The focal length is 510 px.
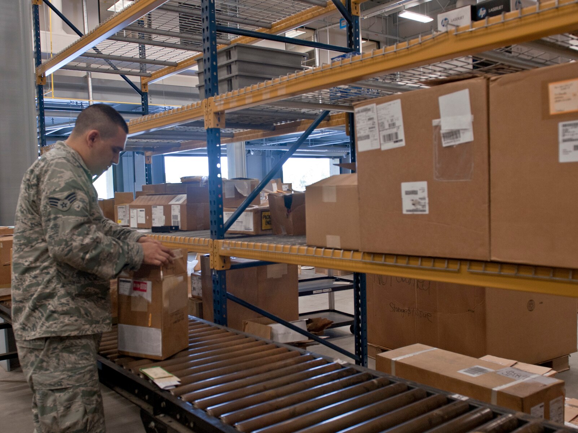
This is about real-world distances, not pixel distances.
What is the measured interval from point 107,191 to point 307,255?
39.7 ft

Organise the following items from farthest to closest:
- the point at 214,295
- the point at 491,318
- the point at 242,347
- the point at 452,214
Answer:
the point at 491,318 > the point at 214,295 > the point at 242,347 > the point at 452,214

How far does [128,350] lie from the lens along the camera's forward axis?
2514 millimetres

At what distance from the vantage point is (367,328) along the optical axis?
189 inches

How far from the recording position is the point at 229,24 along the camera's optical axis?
4572mm

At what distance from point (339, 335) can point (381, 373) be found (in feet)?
12.6

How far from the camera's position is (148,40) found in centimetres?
463

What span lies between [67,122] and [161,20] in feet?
22.4

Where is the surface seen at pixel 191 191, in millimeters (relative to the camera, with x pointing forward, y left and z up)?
(4191, 791, 206)

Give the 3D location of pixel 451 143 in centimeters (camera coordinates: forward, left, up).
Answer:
(156, -50, 23)

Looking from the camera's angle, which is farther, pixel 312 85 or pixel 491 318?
pixel 491 318

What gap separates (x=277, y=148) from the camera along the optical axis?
1627cm

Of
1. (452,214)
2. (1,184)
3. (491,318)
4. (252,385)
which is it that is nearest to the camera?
(452,214)

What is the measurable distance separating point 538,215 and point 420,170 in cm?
41

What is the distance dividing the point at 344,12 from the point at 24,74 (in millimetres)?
3374

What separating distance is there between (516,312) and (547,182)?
10.4ft

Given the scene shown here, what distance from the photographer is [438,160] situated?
1.59 metres

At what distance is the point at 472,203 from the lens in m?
1.52

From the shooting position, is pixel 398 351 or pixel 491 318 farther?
pixel 491 318

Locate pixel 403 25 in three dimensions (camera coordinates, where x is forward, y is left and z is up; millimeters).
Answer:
(12905, -2940, 4890)

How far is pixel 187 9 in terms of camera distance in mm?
3936

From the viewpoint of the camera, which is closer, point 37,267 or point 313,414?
point 313,414

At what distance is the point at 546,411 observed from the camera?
2244mm
